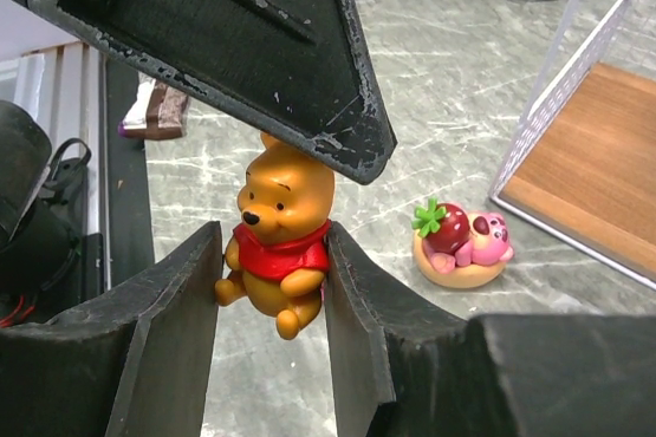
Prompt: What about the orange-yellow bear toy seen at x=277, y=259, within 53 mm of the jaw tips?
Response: yes

